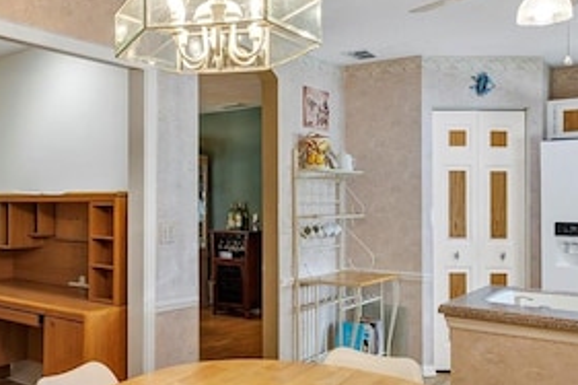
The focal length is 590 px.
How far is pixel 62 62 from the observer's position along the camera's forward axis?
13.3 feet

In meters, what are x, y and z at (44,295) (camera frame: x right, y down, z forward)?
(-1.65, 0.70, 3.69)

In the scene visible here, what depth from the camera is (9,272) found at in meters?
4.29

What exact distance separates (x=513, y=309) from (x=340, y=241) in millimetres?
2708

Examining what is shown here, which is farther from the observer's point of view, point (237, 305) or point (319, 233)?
point (237, 305)

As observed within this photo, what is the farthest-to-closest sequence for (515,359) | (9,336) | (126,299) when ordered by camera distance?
1. (9,336)
2. (126,299)
3. (515,359)

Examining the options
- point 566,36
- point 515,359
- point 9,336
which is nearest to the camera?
point 515,359

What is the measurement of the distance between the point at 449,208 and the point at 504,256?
0.55 metres

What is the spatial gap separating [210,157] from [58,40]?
5.28 meters

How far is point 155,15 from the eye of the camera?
1.40 metres

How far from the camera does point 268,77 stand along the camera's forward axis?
4.50 m

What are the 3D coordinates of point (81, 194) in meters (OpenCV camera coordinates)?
(-1.33, 0.01, 3.56)

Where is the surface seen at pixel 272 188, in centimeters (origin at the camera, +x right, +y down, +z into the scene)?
(-16, -3, 453)

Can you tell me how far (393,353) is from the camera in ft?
17.6

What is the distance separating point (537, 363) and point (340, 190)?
2865 millimetres

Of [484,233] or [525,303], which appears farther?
[484,233]

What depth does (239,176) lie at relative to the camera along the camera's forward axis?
304 inches

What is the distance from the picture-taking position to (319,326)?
4978mm

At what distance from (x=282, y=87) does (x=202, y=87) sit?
141cm

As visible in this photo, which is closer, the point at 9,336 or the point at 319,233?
the point at 9,336

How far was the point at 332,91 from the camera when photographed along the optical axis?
5.27 metres

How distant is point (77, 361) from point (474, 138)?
143 inches

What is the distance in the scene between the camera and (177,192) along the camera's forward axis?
3413 millimetres
